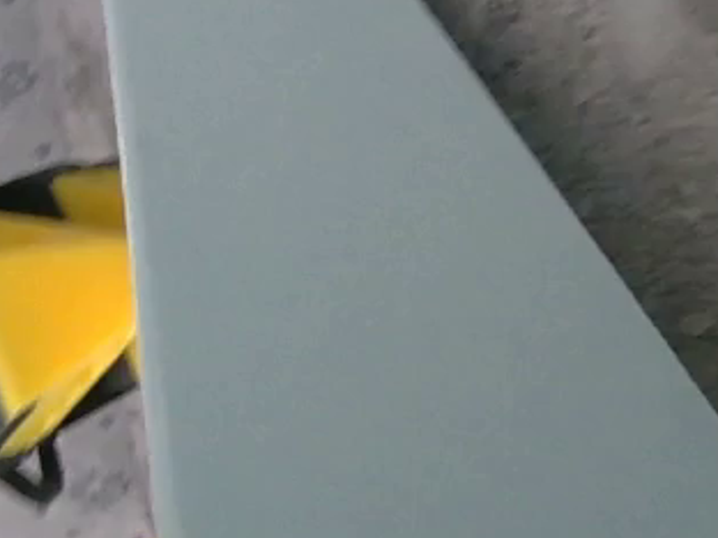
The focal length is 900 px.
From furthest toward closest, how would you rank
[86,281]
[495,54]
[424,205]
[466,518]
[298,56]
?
[86,281] → [495,54] → [298,56] → [424,205] → [466,518]

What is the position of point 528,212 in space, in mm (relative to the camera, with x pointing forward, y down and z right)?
(84, -5, 16)

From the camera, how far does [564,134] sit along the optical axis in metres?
0.12

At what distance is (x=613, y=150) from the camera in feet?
0.35

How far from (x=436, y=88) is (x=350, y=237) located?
2.7 cm

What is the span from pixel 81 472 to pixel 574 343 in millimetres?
765

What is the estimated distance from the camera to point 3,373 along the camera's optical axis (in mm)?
188

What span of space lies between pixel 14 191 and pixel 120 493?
60.5cm

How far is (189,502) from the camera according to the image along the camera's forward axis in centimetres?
6.3

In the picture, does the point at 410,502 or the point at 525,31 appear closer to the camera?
the point at 410,502

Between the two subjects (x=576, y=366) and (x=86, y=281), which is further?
(x=86, y=281)

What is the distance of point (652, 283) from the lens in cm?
10.7

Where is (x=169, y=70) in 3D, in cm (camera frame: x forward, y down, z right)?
(10.4, -2.3, -2.1)

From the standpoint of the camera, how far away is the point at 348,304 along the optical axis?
76 millimetres

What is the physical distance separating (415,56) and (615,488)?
0.200 ft

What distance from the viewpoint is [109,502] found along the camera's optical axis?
79.6 centimetres

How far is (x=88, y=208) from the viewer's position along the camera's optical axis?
230 mm

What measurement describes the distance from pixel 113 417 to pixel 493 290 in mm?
741

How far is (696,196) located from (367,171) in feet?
0.12

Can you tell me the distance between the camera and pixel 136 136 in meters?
0.10

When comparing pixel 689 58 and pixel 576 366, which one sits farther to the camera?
pixel 689 58

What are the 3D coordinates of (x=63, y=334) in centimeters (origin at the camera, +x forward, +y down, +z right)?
(18.9, 1.3, -5.9)

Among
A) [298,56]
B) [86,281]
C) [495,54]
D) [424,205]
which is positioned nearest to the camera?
[424,205]
